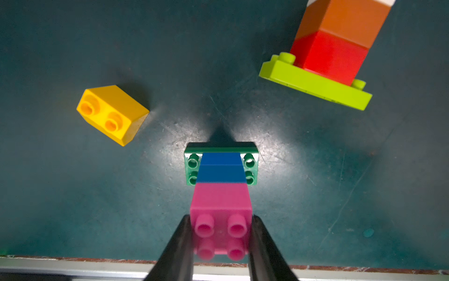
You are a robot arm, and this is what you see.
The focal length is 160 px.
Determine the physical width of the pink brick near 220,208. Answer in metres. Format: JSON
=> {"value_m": 0.03}
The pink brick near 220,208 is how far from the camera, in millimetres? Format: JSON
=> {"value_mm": 79}
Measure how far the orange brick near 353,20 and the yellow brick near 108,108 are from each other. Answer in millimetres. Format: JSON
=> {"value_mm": 134}
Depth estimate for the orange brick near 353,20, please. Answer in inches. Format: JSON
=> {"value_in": 3}
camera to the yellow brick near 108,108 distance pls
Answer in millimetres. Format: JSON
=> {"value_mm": 93}
